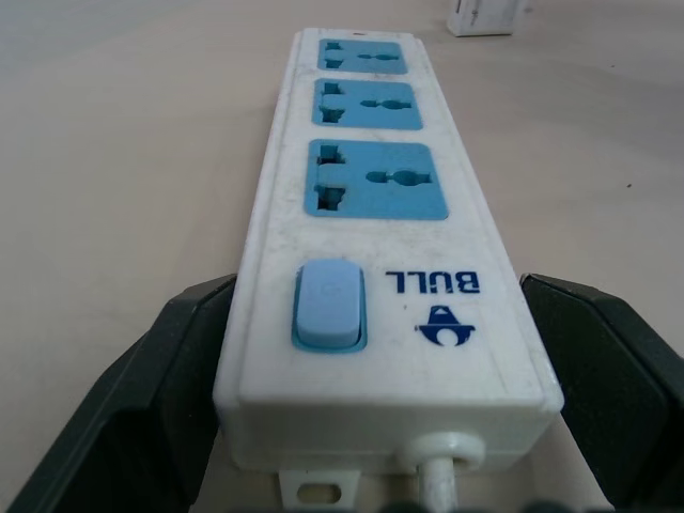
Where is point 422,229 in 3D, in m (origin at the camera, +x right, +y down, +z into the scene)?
(0.017, -0.006, 0.089)

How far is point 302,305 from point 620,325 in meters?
0.053

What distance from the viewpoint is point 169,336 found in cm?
6.7

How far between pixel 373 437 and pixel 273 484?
31 millimetres

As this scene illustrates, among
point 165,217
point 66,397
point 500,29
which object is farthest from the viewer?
point 500,29

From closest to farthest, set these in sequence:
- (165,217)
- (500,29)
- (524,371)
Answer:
(524,371) < (165,217) < (500,29)

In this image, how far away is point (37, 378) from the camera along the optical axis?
0.094m

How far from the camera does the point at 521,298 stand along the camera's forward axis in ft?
0.248

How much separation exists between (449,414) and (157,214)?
4.28 inches

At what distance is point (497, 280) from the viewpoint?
7.9cm

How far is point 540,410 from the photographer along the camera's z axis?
0.063 meters

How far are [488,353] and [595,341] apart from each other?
0.020 m

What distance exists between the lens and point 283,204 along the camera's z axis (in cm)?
9.4

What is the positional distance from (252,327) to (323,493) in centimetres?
3.8

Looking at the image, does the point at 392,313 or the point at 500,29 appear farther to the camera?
the point at 500,29

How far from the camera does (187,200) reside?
0.139 metres

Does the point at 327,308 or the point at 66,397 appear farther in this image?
the point at 66,397

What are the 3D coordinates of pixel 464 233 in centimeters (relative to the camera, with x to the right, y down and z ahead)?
(2.6, -0.5, 8.8)

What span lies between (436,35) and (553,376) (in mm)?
241

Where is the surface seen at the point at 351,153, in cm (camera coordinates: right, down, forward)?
(0.2, -2.7, 10.8)

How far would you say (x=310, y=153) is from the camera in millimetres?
108

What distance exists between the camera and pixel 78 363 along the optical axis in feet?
0.320
